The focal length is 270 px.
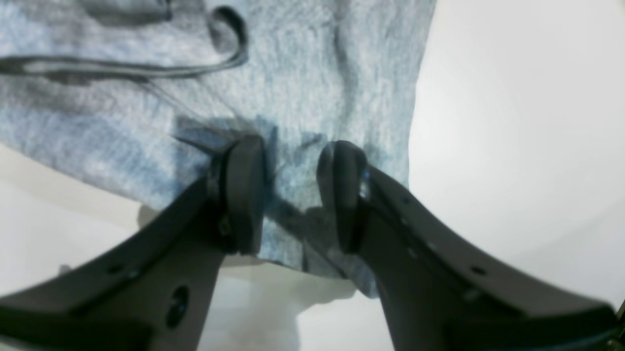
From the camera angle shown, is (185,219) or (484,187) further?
(484,187)

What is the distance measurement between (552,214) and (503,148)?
0.067 meters

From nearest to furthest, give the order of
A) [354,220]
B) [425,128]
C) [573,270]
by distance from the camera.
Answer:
[354,220] < [425,128] < [573,270]

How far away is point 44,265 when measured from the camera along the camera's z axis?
114 millimetres

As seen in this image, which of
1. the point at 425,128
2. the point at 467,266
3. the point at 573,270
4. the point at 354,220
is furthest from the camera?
the point at 573,270

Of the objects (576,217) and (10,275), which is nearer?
(10,275)

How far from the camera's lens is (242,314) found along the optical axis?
0.142 meters

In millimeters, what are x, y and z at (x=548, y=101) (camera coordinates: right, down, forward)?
(121, -38, 136)

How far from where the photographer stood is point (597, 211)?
172 millimetres

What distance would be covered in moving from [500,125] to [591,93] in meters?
0.057

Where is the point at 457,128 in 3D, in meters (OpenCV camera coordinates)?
(0.070, -0.023, 0.130)

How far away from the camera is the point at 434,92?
0.121m

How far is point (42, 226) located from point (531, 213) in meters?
0.249

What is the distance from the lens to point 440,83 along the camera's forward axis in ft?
0.395

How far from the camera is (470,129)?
0.132 meters

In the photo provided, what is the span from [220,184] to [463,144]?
118 millimetres

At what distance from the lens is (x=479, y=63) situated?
0.398 feet

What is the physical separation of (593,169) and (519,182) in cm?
5.4

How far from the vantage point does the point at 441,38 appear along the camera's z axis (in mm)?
114

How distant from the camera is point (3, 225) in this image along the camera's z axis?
0.343 feet

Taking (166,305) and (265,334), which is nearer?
(166,305)

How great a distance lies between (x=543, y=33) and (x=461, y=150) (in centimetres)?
6.4

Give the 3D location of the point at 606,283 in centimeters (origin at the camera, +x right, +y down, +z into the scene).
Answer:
(22.9, 8.4, 20.4)
